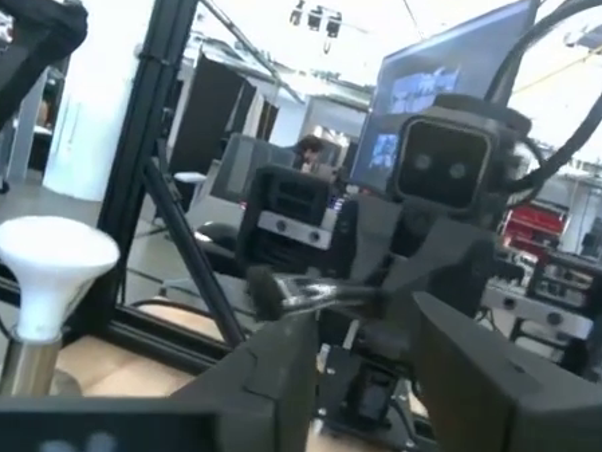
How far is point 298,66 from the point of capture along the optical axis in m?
4.895

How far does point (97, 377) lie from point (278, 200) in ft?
1.148

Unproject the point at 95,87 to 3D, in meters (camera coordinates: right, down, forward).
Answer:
(-1.676, -1.130, 3.637)

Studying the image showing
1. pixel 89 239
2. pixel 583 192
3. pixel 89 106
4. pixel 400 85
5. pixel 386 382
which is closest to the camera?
pixel 89 239

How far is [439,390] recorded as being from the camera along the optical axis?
84mm

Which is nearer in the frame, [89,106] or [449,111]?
[449,111]

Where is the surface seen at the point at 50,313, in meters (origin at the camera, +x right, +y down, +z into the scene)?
(-0.207, 0.072, 0.366)

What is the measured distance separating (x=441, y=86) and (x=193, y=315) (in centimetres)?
68.2

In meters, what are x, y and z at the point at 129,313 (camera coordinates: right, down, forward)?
(-0.227, 0.116, 0.586)

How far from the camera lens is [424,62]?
102.8 cm

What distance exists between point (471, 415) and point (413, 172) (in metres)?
0.176

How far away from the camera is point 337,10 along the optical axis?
15.542 ft

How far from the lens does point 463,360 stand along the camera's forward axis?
0.072 metres

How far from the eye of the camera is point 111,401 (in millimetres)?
36

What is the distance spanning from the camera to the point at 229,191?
279.4 cm

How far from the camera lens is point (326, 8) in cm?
474.5

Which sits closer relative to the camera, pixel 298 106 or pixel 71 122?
pixel 71 122

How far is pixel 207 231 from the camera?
883 millimetres

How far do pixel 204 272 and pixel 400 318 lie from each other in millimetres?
382

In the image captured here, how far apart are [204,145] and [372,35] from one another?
259.1cm

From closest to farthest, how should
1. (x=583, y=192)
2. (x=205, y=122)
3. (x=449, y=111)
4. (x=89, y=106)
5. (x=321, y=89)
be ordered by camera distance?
(x=449, y=111), (x=205, y=122), (x=89, y=106), (x=583, y=192), (x=321, y=89)

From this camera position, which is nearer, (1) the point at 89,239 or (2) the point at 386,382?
(1) the point at 89,239

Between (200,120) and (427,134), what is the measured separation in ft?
10.594
